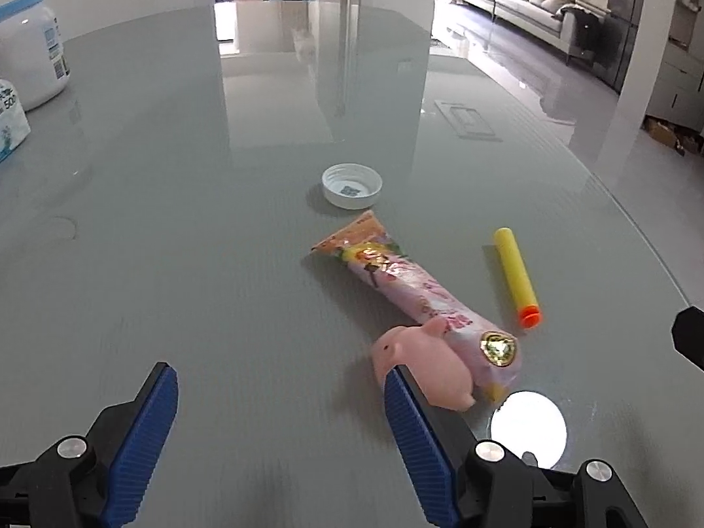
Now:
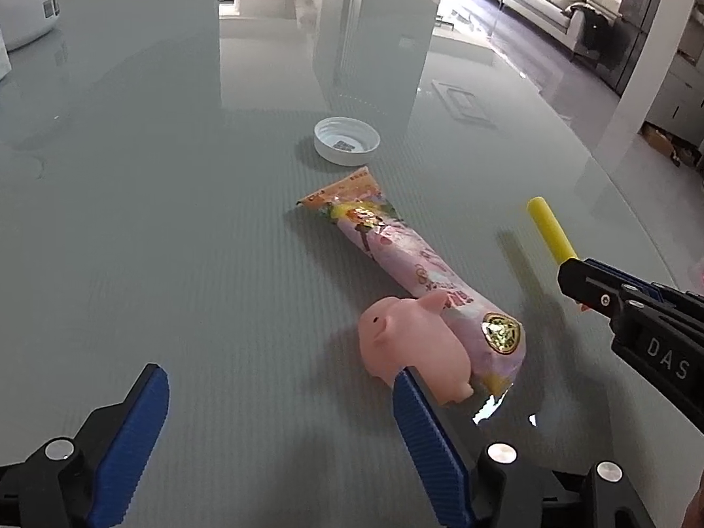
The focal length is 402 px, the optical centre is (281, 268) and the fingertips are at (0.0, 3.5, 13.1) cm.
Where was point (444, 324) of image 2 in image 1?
[446, 345]
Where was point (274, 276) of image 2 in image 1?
[296, 316]
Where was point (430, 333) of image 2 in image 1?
[433, 354]
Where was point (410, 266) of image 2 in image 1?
[414, 298]
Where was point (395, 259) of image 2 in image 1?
[401, 293]
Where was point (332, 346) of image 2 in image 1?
[351, 373]
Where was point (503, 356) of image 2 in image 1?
[501, 368]
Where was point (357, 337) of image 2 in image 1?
[372, 363]
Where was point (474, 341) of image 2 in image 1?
[474, 358]
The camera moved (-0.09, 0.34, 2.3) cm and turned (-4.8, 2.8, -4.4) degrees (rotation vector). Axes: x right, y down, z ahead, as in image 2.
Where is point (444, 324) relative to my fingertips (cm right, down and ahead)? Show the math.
In image 1: (446, 345)
Lens distortion: too large to triangulate
Depth by eye ≈ 13.8 cm
Right of the camera ≈ 6.0 cm
Down from the camera ≈ 2.0 cm
From the fingertips = (right, down, depth) − fingertips = (6.0, 2.0, 13.8) − (0.0, 3.5, 13.1) = (6.0, -1.5, 0.7) cm
Between the fingers? no
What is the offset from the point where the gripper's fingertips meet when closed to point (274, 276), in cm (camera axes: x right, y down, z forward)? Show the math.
In image 1: (296, 316)
Lens distortion: small
Without the rotation = (296, 316) rotated by (4.8, -2.8, 4.4) degrees = (274, 282)
Disparity in y = 282 − 276 = 6 px, too small to triangulate
Depth by eye ≈ 17.9 cm
Right of the camera = (x − centre x) × depth ÷ focal length = (274 − 281) × 17.9 ÷ 402 = -0.3 cm
Down from the camera = (y − centre y) × depth ÷ focal length = (276 − 268) × 17.9 ÷ 402 = 0.4 cm
From the fingertips = (right, down, depth) − fingertips = (-0.3, 0.4, 17.9) − (0.0, 3.5, 13.1) = (-0.3, -3.1, 4.8) cm
Between the fingers? no
